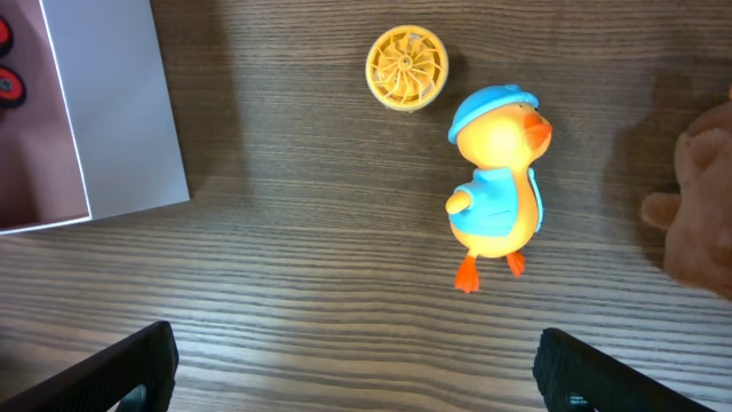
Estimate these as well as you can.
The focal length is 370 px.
1. farther from camera: the surface at <244, 307> than the surface at <598, 244>? Return JSON.
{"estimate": true}
2. Where along the depth axis is the surface at <170, 307>, counting from the camera, in metres? Return JSON.
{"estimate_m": 0.309}
3. From where the camera stands, is the surface at <372, 88> or the surface at <100, 341> closer? Return JSON.
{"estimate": "surface at <372, 88>"}
4. Estimate how far the surface at <169, 278> lies from the surface at <244, 307> in the physical scene. [metres] Return JSON.
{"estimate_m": 0.068}
5. Please report the distance between the lens and the surface at <169, 278>. [metres] Return JSON.
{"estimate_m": 0.306}
6. Tell me if the surface at <72, 243> is beyond 0.1 meters from the camera. Return JSON.
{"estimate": true}
